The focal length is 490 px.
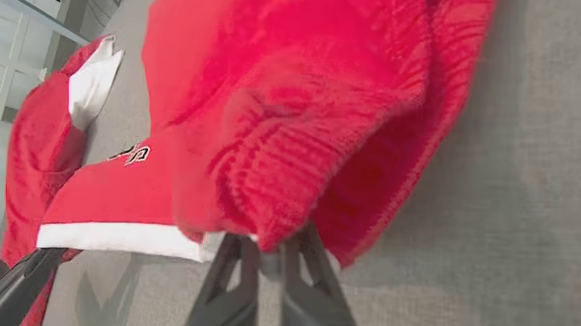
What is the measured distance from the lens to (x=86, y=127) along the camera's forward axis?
0.477 metres

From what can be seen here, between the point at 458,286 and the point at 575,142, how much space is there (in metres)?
0.055

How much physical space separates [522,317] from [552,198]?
0.035 meters

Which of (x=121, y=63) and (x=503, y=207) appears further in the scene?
(x=121, y=63)

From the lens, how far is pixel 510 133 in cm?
15.7

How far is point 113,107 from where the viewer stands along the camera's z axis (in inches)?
17.19

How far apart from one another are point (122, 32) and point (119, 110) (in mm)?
117

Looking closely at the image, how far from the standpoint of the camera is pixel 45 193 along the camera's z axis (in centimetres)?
44.1

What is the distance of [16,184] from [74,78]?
0.121 m

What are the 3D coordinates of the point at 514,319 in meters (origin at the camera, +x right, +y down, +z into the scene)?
(0.063, 0.044, 0.137)

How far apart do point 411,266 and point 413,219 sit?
0.056ft

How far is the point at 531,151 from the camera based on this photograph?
0.150m

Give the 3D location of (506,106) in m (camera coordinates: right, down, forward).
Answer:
(0.070, -0.018, 0.161)

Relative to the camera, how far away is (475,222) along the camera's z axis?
0.157 metres

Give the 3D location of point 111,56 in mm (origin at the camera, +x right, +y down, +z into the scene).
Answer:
(-179, -107, 482)

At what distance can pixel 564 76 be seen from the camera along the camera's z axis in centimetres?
14.9

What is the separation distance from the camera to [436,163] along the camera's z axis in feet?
0.580

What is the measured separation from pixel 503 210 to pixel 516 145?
0.021 meters

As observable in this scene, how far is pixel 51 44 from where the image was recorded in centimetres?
177.8
